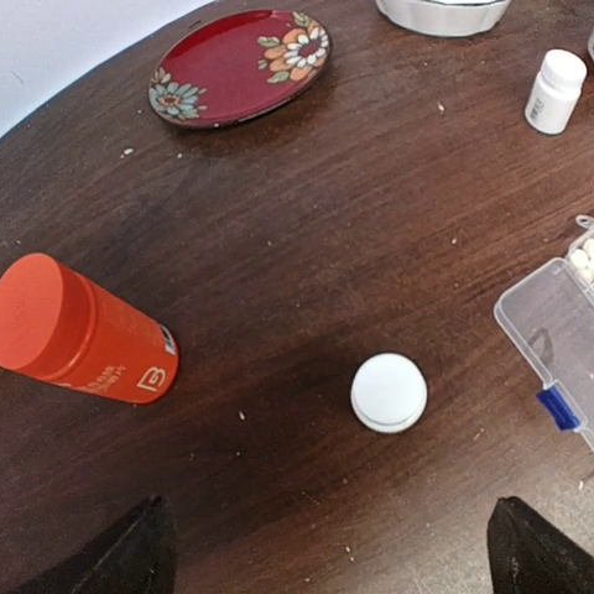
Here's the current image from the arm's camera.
[request] pointing at the orange bottle near (61, 331): required horizontal and vertical move
A. right by 4.2 in / up by 0.8 in B. left by 4.2 in / down by 0.8 in C. right by 4.2 in / down by 0.8 in D. left by 4.2 in / up by 0.8 in
[reply] D.
[request] pointing at the plate near (236, 68): required horizontal and vertical move
A. left by 3.3 in / up by 5.7 in B. left by 3.3 in / down by 5.7 in C. right by 3.3 in / up by 5.7 in D. right by 3.3 in / down by 5.7 in
[reply] A.
[request] pointing at the white bottle near (556, 93): required horizontal and vertical move
A. left by 5.8 in / up by 4.9 in B. right by 5.8 in / down by 4.9 in C. right by 5.8 in / up by 4.9 in D. left by 5.8 in / down by 4.9 in
[reply] C.
[request] pointing at the white bowl near (430, 17): required horizontal and vertical move
A. left by 3.1 in / down by 7.5 in B. right by 3.1 in / up by 7.5 in C. right by 3.1 in / down by 7.5 in D. left by 3.1 in / up by 7.5 in
[reply] B.
[request] Tool tip moves 0.99 in along its heading. Still short of the orange bottle near (61, 331) afterwards?
A. No B. Yes
[reply] B.
